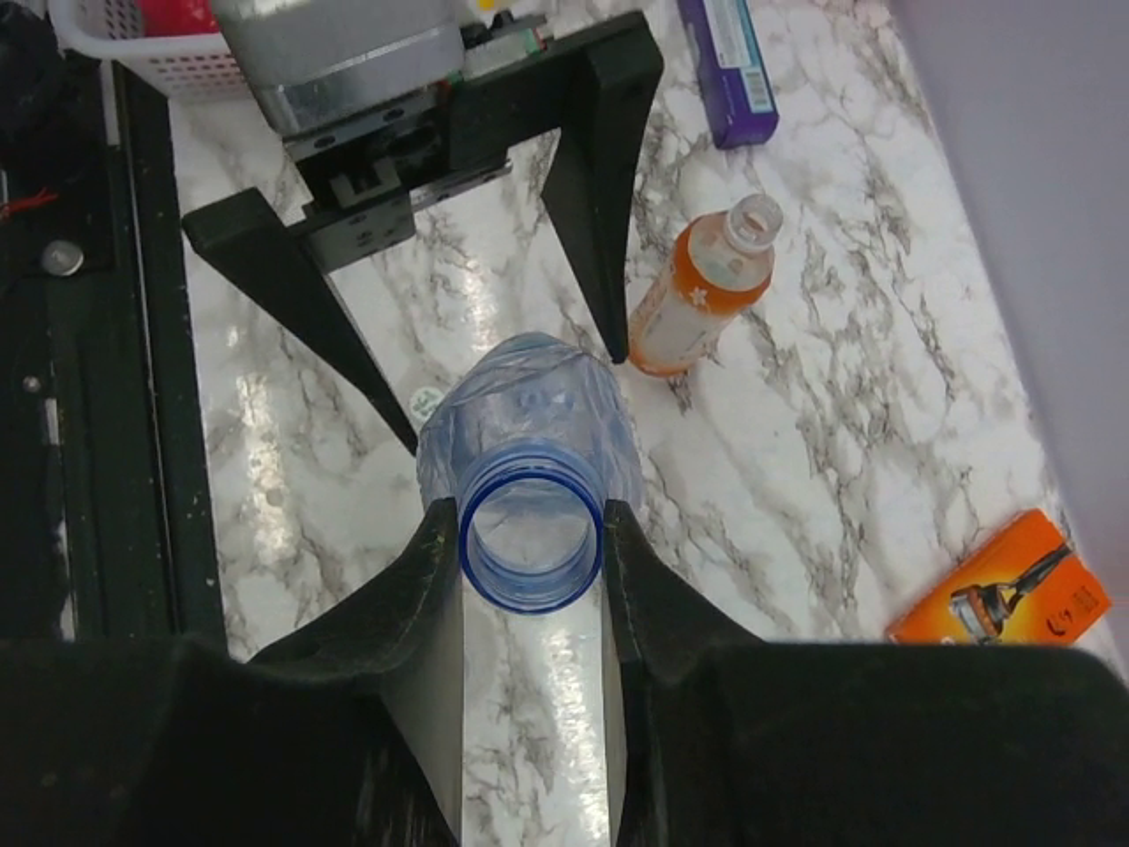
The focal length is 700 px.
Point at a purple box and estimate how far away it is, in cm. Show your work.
Pixel: (738, 97)
Opposite edges: (699, 77), (760, 62)
Apparent size = sqrt((760 - 699)^2 + (77 - 62)^2) = 63 px
Real size: about 5.6 cm
Distance = focal length * real size / apparent size = 700 * 5.6 / 63 = 62.2 cm
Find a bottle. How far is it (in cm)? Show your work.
Pixel: (718, 269)
Opposite edges: (672, 253), (736, 314)
Apparent size = sqrt((736 - 672)^2 + (314 - 253)^2) = 88 px
Real size: about 5.5 cm
Distance = focal length * real size / apparent size = 700 * 5.5 / 88 = 43.8 cm
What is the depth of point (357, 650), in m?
0.074
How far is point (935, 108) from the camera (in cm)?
68.6
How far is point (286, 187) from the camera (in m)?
0.578
